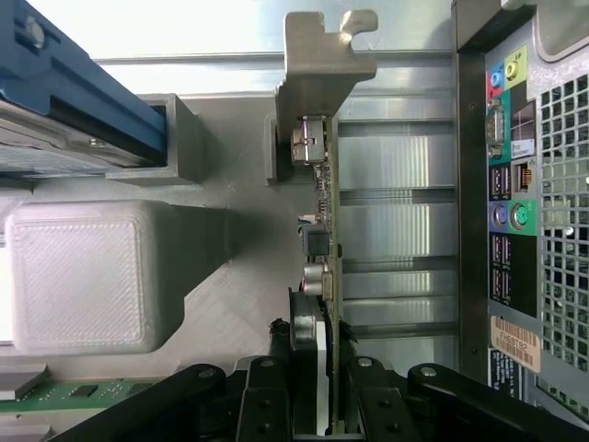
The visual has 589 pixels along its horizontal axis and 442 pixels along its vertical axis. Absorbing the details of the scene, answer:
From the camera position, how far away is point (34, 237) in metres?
0.06

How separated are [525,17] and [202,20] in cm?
16.4

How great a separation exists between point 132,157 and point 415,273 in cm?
16.3

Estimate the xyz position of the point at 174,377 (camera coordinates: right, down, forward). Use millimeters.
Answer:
(-33, 41, 98)

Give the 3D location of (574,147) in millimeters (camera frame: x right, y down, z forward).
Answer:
(107, -30, 137)

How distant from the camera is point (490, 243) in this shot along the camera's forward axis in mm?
195

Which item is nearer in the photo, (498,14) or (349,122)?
(498,14)

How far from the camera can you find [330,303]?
0.13 meters

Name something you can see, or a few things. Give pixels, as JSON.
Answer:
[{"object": "pale metal bracket", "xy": [327, 55]}, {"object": "gpu", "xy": [324, 184]}]

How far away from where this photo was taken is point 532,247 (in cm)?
16.2

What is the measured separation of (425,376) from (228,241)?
0.432ft

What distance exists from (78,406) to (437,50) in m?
0.27

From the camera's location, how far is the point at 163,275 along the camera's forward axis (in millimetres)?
69

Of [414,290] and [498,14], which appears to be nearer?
[498,14]

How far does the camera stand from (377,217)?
0.698 ft

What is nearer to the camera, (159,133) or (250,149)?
(159,133)

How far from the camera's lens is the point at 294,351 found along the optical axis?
117 mm

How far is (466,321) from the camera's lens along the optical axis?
19.9 centimetres
